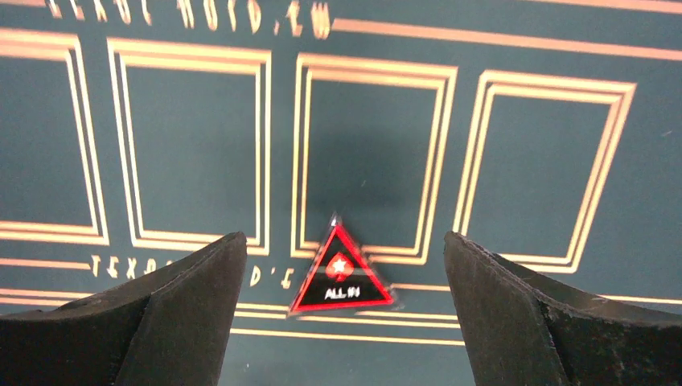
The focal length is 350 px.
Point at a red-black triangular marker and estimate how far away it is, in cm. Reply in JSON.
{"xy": [342, 283], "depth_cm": 20.1}
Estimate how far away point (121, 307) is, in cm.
7.0
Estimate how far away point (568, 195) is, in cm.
19.4
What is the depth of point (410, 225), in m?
0.198
